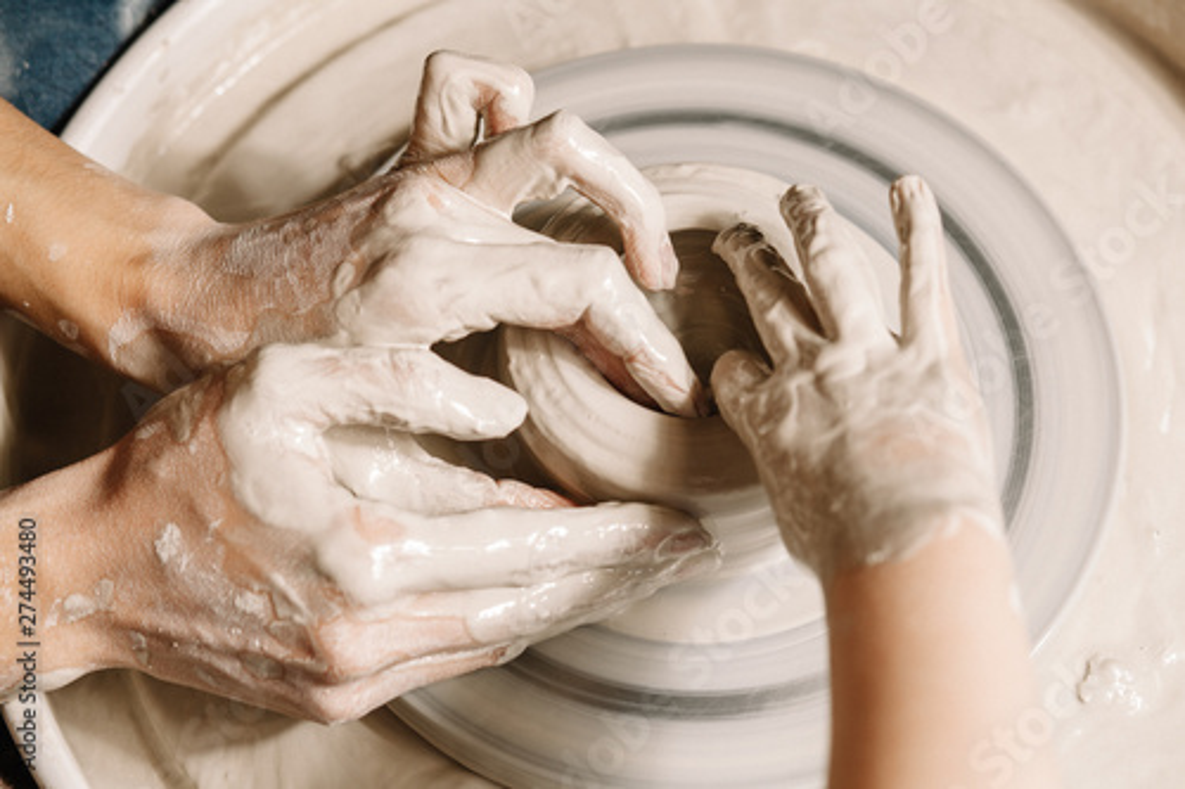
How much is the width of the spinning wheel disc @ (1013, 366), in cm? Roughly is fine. 24 centimeters
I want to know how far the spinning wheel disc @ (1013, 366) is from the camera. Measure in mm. 519 millimeters
